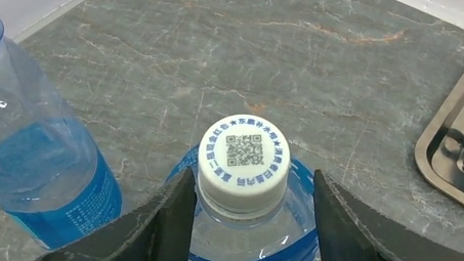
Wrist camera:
**Is the white cap seen at [244, 156] less than 10 mm wide?**
no

**Which way, left or right, should the bottle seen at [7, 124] be dragged across the image to reach the white cap seen at [244, 156]?**
right

